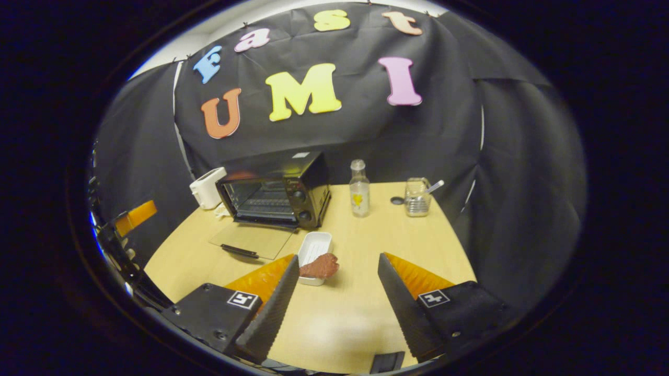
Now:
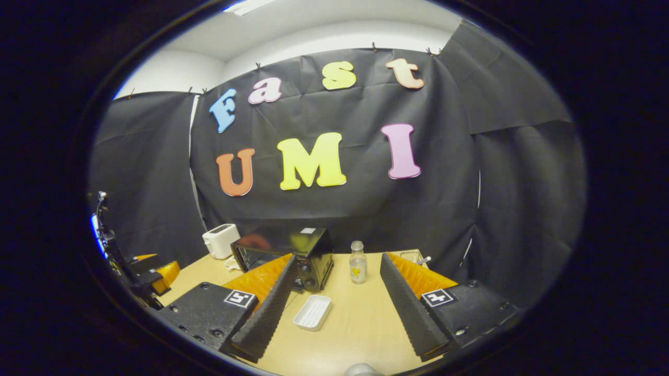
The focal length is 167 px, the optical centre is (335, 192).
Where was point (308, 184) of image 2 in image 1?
[300, 111]
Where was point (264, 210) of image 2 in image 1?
[253, 148]
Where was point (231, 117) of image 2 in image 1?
[216, 67]
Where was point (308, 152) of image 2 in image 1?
[299, 82]
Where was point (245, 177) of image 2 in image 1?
[232, 116]
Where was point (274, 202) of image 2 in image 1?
[263, 136]
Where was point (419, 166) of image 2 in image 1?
[420, 95]
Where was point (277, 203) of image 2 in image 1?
[266, 136]
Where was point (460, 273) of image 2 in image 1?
[463, 219]
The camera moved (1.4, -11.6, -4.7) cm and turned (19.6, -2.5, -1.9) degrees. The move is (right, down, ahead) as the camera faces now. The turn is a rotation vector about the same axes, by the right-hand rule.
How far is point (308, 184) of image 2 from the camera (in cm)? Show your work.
Same point in image 1: (300, 111)
Lens distortion: too large to triangulate
Depth ≈ 84.1 cm
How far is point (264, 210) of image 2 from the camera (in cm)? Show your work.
Same point in image 1: (253, 148)
Lens distortion: too large to triangulate
Depth ≈ 89.8 cm
